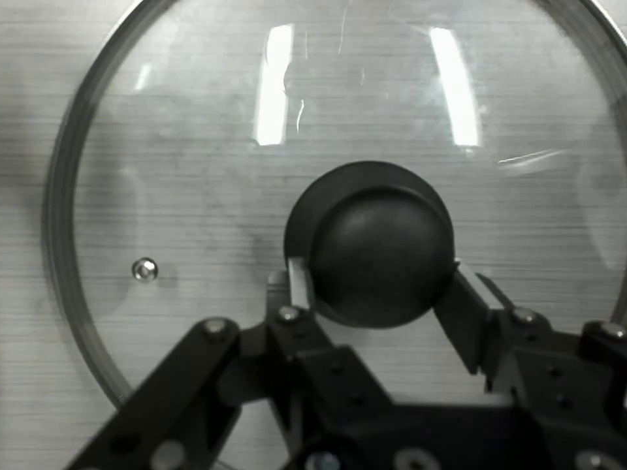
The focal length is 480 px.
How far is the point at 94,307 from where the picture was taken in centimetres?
20.7

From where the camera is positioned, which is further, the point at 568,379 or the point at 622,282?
the point at 622,282

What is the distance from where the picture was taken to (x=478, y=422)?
95mm

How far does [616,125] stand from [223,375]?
0.194 meters

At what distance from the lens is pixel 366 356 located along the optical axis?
21.8cm

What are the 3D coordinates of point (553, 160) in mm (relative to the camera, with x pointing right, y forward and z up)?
(101, 209, 31)

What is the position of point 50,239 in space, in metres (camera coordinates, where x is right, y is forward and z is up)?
(-0.112, 0.198, -0.002)

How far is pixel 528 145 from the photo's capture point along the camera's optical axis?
208 millimetres

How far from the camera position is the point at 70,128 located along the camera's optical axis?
0.193m

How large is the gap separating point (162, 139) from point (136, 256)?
52mm

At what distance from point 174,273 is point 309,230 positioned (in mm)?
79

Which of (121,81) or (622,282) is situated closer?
(121,81)

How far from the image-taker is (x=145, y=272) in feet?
0.677

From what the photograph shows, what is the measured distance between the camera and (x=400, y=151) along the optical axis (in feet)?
0.674

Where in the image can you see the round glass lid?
[192, 189]

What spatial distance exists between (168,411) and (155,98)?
0.145 m

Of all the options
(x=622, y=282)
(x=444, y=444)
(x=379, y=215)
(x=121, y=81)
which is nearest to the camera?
(x=444, y=444)

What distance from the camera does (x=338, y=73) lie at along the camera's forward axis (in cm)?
19.9
